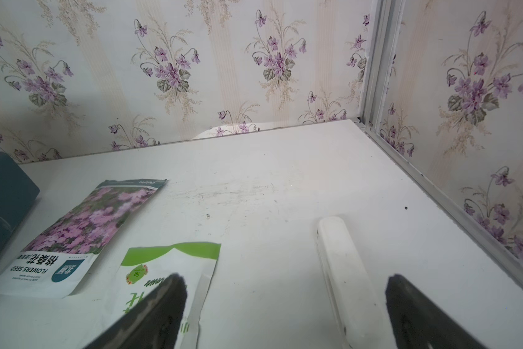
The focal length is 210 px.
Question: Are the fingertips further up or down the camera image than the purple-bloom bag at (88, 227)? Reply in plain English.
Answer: In the camera image, the fingertips appear further down.

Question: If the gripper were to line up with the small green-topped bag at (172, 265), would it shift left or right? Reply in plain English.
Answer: Relative to my fingers, the small green-topped bag at (172, 265) is on my left.

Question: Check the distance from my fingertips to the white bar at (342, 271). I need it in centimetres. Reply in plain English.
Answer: Right now, the white bar at (342, 271) is 9.5 cm from the gripper tips.

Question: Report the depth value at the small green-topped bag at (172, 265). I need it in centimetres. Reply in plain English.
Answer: The small green-topped bag at (172, 265) is at a depth of 22.1 cm.

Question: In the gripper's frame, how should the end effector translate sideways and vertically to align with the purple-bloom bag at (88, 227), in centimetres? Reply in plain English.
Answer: Aligning the claw with the purple-bloom bag at (88, 227) in the tool frame takes 24.1 cm left and 9.1 cm down.

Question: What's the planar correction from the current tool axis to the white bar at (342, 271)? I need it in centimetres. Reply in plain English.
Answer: Aligning the claw with the white bar at (342, 271) in the end effector's frame takes 5.0 cm right and 5.9 cm down.

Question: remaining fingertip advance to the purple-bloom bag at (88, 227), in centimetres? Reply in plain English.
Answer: Only counting the approach direction, the purple-bloom bag at (88, 227) is forward of the fingertip plane by 13.6 cm.

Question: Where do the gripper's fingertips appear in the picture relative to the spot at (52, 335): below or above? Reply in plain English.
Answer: In the picture, the gripper's fingertips are above the spot at (52, 335).

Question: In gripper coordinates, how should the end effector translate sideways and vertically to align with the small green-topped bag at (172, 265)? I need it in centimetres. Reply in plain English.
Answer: The alignment correction needed for the small green-topped bag at (172, 265) in the gripper frame is 11.6 cm left and 9.8 cm down.

